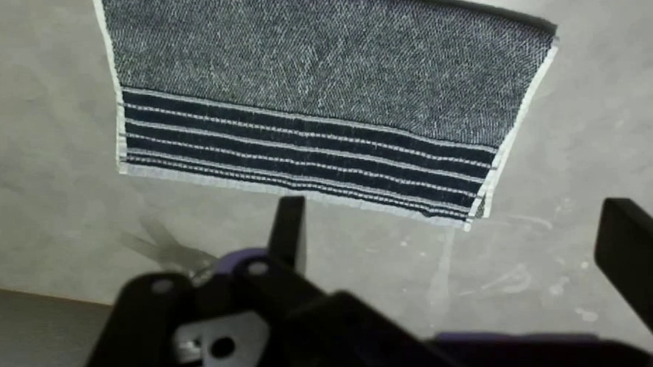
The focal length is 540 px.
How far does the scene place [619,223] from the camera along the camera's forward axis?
0.146m

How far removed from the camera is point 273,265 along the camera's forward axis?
0.118 meters

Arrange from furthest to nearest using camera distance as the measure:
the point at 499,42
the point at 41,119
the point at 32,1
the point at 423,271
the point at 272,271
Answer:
the point at 423,271
the point at 41,119
the point at 32,1
the point at 499,42
the point at 272,271

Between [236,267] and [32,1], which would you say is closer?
[236,267]

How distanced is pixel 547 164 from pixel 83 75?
1.648ft

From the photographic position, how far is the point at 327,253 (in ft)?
2.308

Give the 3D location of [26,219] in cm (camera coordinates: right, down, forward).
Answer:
(-39.5, 4.6, 73.5)

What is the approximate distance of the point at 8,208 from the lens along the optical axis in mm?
726

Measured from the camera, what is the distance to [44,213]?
724 mm

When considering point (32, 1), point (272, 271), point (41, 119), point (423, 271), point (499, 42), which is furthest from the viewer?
point (423, 271)

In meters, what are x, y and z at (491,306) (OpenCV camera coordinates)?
(0.225, 0.167, 0.730)

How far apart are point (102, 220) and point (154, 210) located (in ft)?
0.261

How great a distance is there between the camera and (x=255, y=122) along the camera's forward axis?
0.570 m

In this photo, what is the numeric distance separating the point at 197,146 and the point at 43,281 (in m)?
0.394

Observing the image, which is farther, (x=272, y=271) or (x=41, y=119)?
(x=41, y=119)

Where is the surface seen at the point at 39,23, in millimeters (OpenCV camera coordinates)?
(-284, -160, 541)

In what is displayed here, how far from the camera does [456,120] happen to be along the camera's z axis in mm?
524

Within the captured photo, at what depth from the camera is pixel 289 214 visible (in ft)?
0.479

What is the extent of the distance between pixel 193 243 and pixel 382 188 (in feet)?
0.909

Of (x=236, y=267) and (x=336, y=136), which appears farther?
(x=336, y=136)

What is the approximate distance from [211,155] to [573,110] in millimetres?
387

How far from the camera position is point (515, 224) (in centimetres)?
63.1

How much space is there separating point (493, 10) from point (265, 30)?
21.0 centimetres
